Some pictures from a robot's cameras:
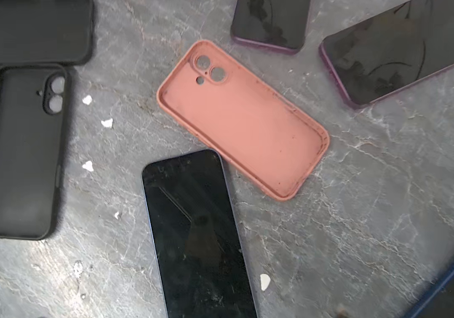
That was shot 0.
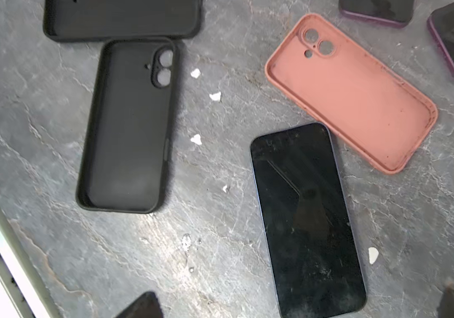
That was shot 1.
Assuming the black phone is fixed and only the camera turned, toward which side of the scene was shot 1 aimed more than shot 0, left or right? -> left
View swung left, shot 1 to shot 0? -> no
